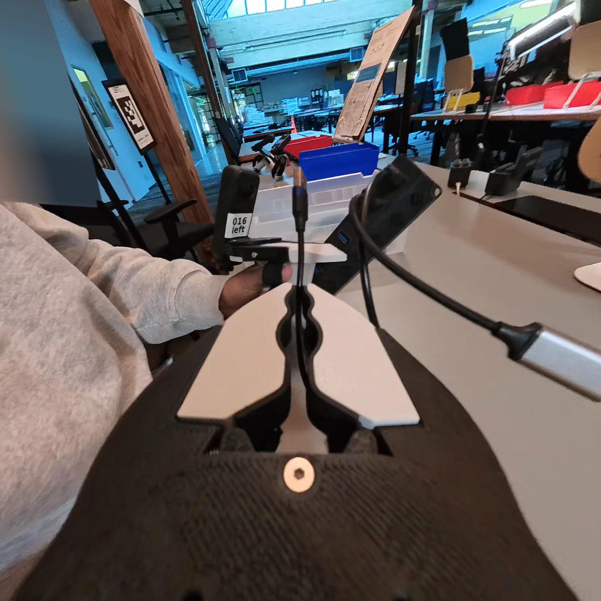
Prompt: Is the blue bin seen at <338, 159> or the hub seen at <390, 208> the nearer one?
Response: The hub.

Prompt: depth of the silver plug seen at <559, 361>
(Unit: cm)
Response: It's roughly 10.2 centimeters from the lens.

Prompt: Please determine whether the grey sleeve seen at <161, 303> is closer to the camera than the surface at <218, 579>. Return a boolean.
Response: False

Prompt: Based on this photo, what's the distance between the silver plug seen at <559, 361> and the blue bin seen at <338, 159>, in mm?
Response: That's roughly 956 millimeters.

